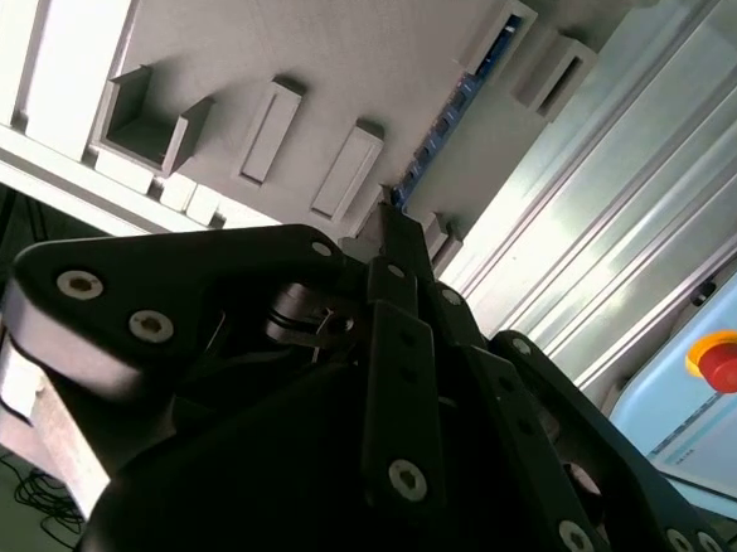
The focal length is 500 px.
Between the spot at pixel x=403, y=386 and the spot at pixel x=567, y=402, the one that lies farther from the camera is the spot at pixel x=567, y=402.
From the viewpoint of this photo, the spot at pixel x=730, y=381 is 11.6 inches away.
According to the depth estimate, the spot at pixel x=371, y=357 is 3.4 inches from the camera.
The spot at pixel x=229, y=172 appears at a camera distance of 10.9 inches.
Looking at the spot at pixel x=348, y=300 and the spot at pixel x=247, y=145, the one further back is the spot at pixel x=247, y=145.
